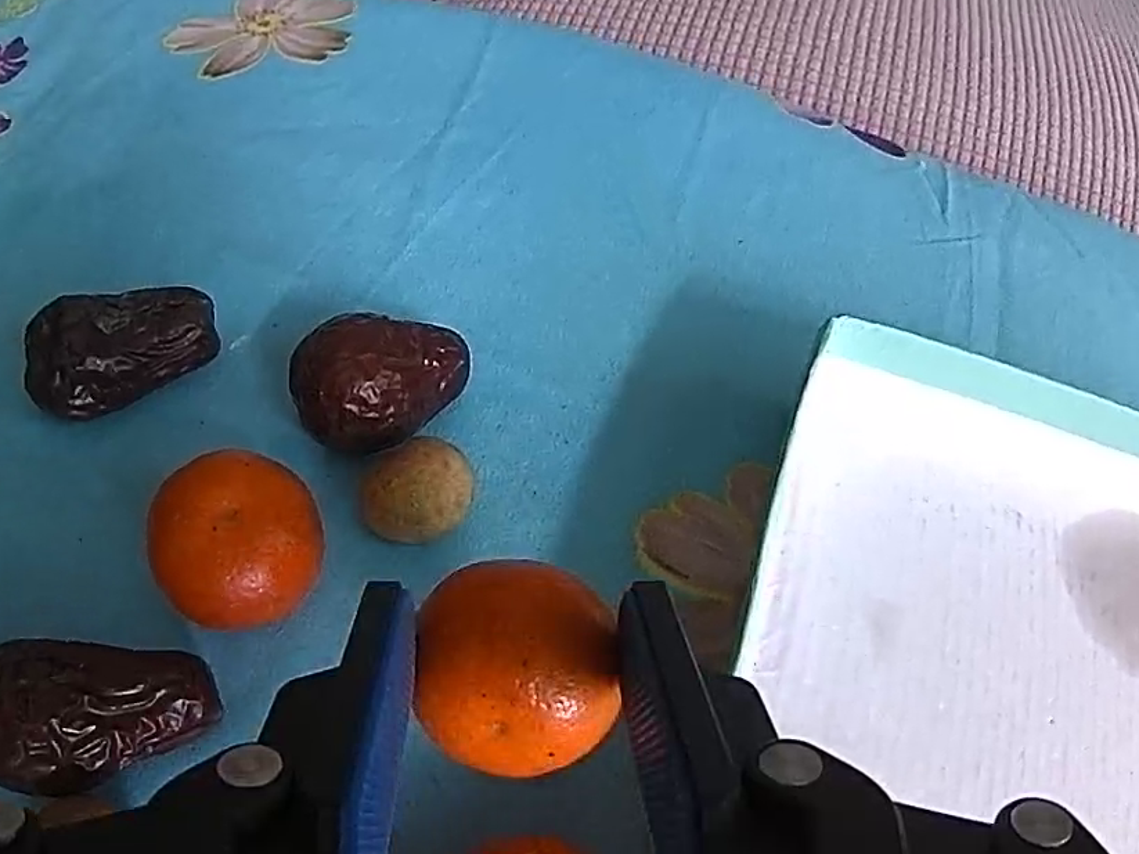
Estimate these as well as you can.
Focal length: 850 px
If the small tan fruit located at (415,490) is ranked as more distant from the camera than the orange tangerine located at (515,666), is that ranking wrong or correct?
correct
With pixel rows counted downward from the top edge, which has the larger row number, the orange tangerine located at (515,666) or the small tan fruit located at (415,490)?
the orange tangerine
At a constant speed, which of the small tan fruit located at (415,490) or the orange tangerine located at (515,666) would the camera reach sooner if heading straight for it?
the orange tangerine
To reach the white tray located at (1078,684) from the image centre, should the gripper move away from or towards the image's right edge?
towards
